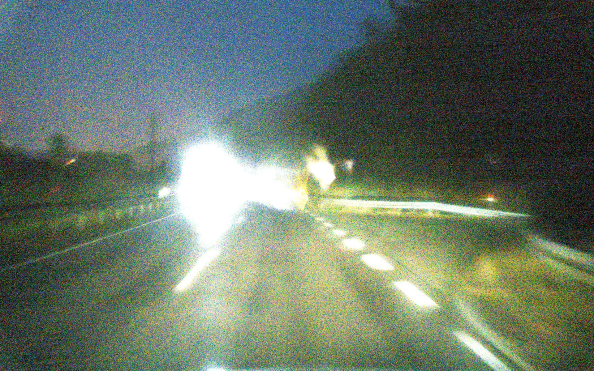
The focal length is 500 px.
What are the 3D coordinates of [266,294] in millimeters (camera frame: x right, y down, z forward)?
(-498, 1518, 7090)

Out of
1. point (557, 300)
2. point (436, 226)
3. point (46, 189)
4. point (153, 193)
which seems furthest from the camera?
point (153, 193)

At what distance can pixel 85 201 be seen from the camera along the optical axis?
18.5 meters

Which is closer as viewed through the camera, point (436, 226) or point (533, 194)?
point (436, 226)

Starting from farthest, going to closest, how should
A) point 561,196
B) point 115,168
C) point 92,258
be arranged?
point 561,196 → point 115,168 → point 92,258

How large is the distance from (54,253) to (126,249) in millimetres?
1531

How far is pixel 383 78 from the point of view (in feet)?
109

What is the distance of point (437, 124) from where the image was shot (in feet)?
108

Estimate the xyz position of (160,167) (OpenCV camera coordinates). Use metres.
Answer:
(-9.20, -0.96, 32.45)

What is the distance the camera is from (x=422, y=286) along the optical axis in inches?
291

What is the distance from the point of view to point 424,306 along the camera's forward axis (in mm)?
6650

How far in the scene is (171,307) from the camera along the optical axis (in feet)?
20.8

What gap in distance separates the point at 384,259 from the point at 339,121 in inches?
1066

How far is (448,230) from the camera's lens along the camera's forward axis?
16.6 metres

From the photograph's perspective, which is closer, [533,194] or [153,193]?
[533,194]

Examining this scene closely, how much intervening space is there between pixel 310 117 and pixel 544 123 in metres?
16.2

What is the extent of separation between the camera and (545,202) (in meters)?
24.7

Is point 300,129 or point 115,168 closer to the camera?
point 115,168

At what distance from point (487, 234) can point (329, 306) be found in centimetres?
1012

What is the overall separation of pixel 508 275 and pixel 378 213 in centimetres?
1751

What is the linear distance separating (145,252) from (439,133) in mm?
24601

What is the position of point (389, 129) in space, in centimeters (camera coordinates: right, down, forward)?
(614, -358, 3517)

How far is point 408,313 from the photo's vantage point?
6191 millimetres
